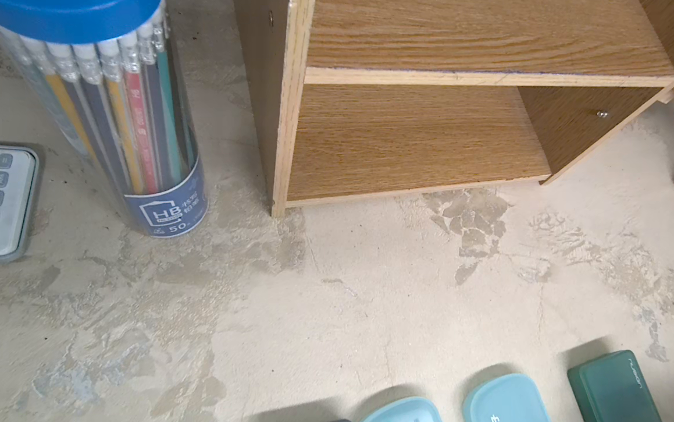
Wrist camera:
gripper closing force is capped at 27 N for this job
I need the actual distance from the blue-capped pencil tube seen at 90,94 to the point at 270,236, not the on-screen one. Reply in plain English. About 0.179 metres, straight-line.
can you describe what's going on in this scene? A wooden shelf unit stands on a worn, patchy pale surface, next to a clear tube of pencils with a blue lid. A few teal and light blue objects poke in along the bottom edge, and part of a pale device with buttons shows at the left.
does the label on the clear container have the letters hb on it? yes, it does
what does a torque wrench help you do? It lets you tighten a bolt or nut to a specific torque so it isn't too loose or too tight.
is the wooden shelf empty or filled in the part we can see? empty
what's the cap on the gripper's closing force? 27 N
